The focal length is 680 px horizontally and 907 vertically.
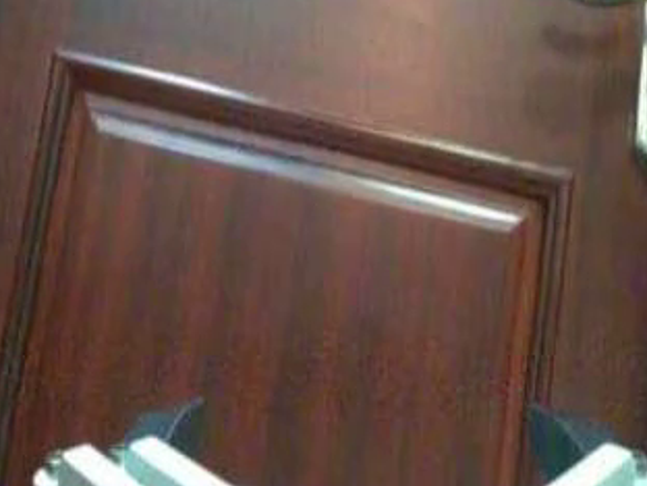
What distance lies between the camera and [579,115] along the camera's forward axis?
0.561m

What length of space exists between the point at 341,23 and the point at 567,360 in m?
0.280

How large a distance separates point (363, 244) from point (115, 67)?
0.774 ft

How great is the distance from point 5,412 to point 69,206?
0.431 ft

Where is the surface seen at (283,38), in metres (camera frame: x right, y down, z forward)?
(-0.032, -0.129, 0.565)

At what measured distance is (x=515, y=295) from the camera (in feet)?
1.812

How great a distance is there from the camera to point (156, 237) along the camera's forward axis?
1.823 ft

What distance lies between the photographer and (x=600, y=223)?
1.819ft

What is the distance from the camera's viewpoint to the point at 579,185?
0.557 metres

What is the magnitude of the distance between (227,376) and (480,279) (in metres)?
0.215

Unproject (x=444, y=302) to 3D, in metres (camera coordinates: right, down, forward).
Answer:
(0.101, 0.036, 0.552)

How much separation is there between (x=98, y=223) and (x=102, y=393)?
103 mm

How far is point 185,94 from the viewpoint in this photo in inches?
22.09

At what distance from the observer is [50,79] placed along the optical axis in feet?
1.840

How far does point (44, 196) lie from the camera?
55.5cm

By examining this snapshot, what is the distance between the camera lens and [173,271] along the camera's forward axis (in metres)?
0.554

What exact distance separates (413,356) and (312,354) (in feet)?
0.270

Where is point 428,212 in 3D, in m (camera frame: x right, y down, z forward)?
(0.088, -0.019, 0.557)
